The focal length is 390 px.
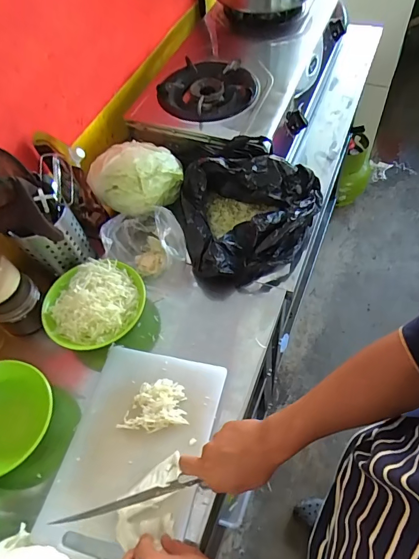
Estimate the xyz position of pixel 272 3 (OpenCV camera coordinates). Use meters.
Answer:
(0.154, -0.647, 0.947)

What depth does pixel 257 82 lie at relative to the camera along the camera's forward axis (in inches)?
35.56

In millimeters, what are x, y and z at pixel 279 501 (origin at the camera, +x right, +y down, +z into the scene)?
(222, 708, 1159)

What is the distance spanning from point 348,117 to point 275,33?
0.979 ft

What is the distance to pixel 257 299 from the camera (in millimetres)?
719

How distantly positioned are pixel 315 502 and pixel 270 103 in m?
1.129

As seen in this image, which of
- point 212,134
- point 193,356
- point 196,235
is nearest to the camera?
point 193,356

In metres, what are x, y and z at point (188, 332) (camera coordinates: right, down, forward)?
(-0.036, 0.097, 0.691)

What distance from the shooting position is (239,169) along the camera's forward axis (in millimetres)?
734

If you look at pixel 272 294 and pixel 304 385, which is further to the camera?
pixel 304 385

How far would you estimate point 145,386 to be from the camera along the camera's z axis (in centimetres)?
63.1

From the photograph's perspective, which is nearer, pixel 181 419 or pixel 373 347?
pixel 373 347

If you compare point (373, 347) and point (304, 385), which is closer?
point (373, 347)

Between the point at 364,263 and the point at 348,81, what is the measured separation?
73.7 cm

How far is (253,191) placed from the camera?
0.744 metres

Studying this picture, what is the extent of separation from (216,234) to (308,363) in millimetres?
830

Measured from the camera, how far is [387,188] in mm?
1791

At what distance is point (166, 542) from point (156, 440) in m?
0.138

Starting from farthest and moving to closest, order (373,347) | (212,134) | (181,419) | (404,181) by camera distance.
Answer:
(404,181)
(212,134)
(181,419)
(373,347)

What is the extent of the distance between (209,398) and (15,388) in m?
0.297

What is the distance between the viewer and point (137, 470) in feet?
1.883

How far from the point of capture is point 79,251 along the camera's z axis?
0.738m

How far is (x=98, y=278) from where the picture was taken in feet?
2.266
